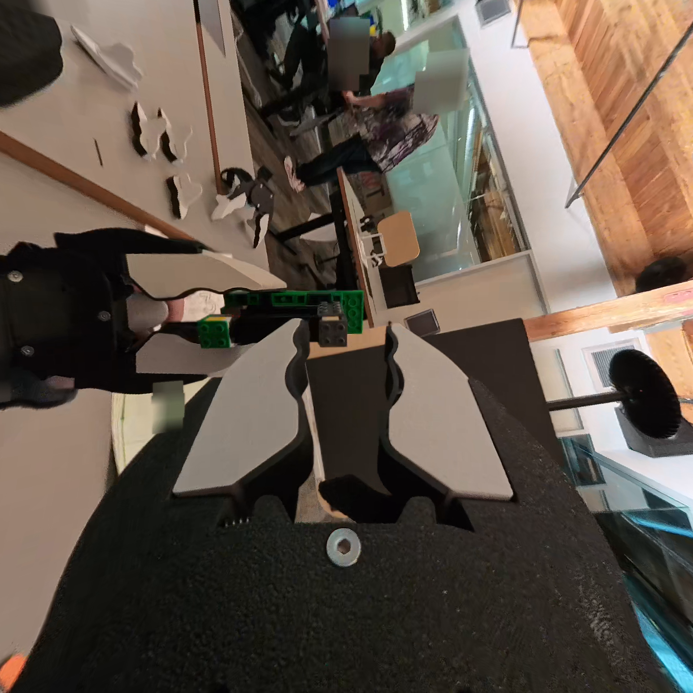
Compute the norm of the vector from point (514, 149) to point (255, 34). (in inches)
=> 128.9 inches.
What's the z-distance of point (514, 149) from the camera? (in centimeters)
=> 376.1 centimeters.
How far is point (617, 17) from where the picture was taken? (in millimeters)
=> 2371 millimeters.
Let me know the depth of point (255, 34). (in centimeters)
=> 299.5 centimeters.
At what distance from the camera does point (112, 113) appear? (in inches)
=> 18.0 inches.
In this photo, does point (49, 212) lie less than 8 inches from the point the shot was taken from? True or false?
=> False.
